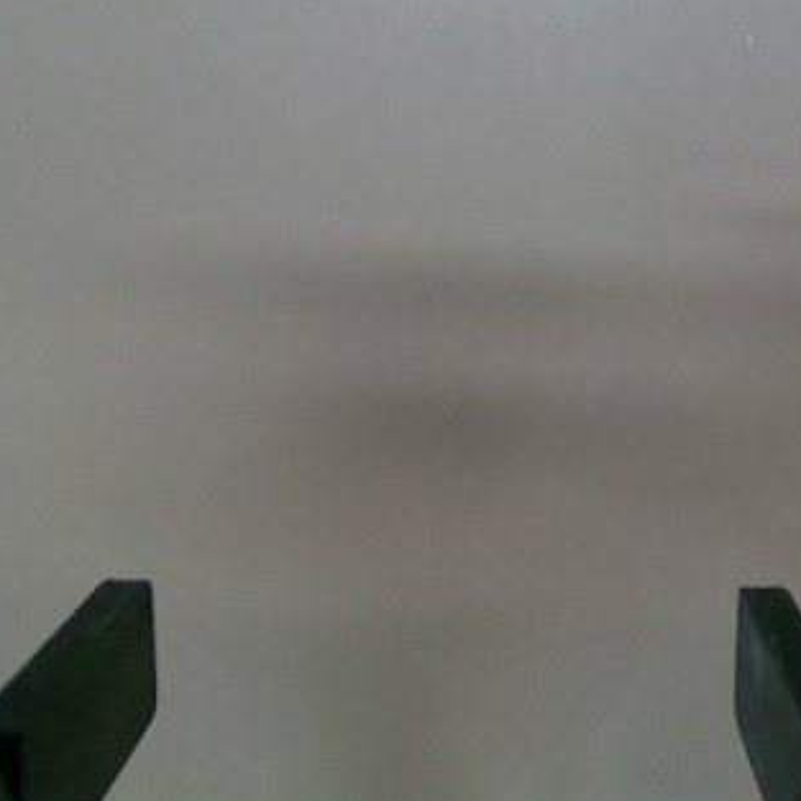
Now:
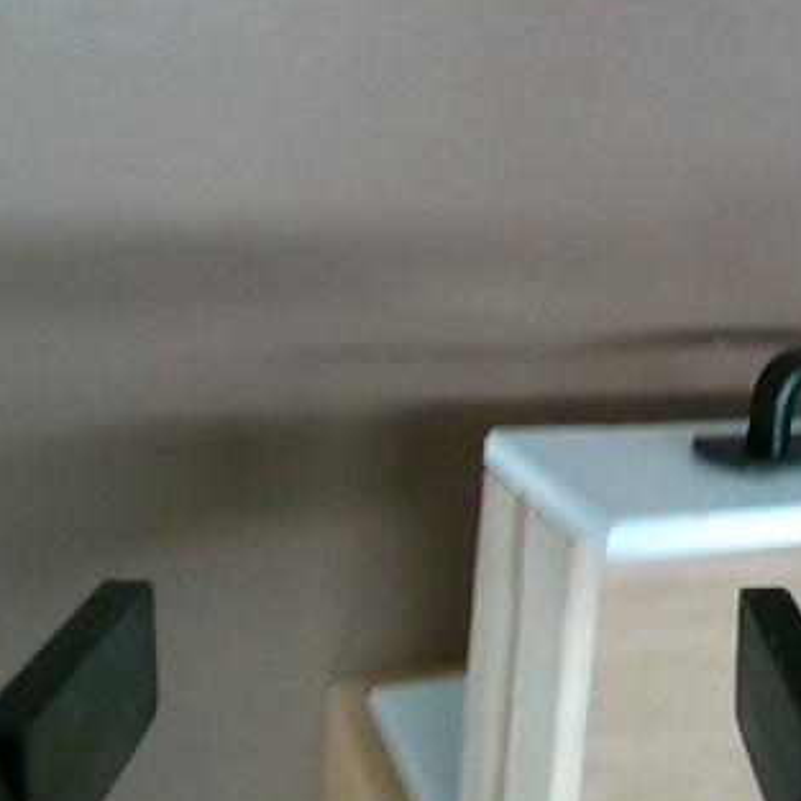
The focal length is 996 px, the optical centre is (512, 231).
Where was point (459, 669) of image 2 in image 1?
out of view
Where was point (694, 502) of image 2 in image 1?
out of view
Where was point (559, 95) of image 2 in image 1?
out of view
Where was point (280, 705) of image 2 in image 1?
out of view
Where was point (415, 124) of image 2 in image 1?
out of view
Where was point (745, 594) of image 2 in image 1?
on the gripper
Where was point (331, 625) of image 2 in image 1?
out of view
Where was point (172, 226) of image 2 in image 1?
out of view
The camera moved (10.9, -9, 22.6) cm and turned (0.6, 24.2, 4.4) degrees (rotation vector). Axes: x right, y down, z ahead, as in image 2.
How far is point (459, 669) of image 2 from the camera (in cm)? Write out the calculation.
In image 1: out of view, so can't triangulate
Depth by eye: about 44.7 cm
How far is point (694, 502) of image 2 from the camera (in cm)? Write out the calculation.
In image 1: out of view, so can't triangulate
Depth by eye: about 27.6 cm
